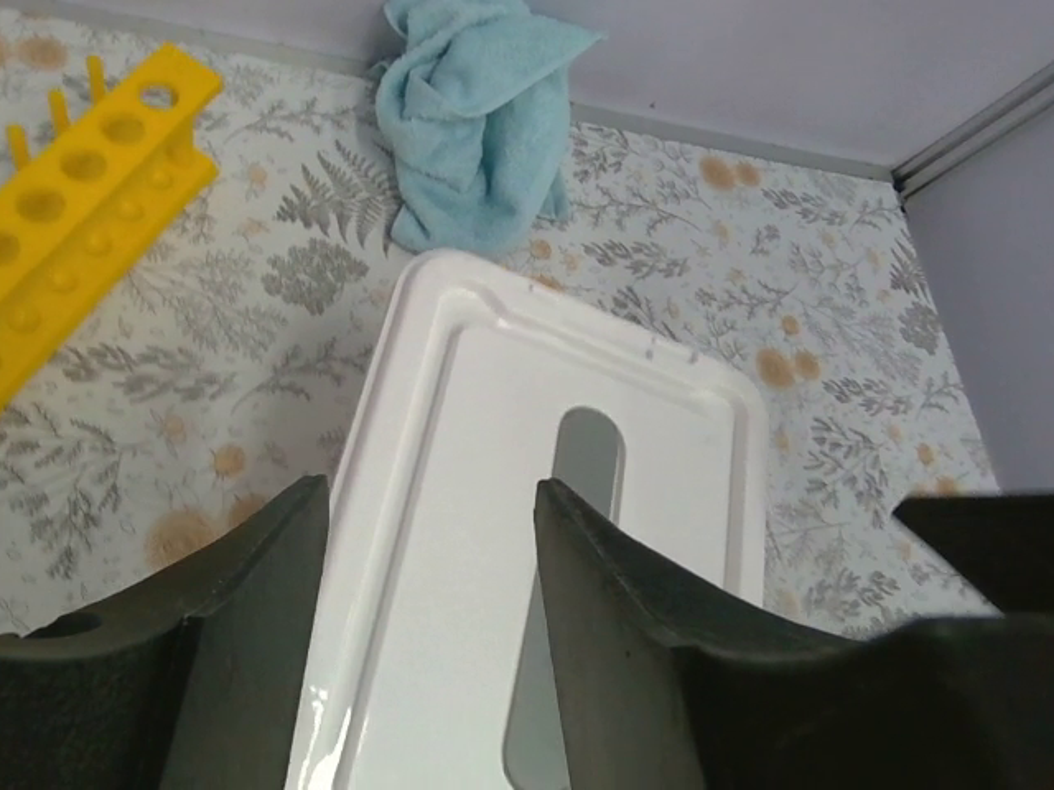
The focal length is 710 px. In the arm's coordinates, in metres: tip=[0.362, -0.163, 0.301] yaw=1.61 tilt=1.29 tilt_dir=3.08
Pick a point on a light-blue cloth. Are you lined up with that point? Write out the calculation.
Light-blue cloth: at (471, 91)
Where the gripper would land if it went straight down: (262, 621)
Gap right in the image: about 0.099 m
Gap up in the image: about 0.360 m
Image right, in the arm's axes = (cos(yaw), sin(yaw)) = (cos(1.61), sin(1.61)) = (-0.039, 0.999)
Image up, in the arm's axes = (-sin(yaw), cos(yaw)) = (-0.999, -0.039)
Move = gap right * image right + gap up * image up = 0.099 * (-0.039, 0.999) + 0.360 * (-0.999, -0.039) = (-0.364, 0.085) m
Target = tip + move = (0.362, -0.163) + (-0.364, 0.085) = (-0.002, -0.078) m
Length of the move = sqrt((-0.364)^2 + 0.085^2) = 0.374 m
Lined up (within 0.02 m)? 0.374 >= 0.02, so no
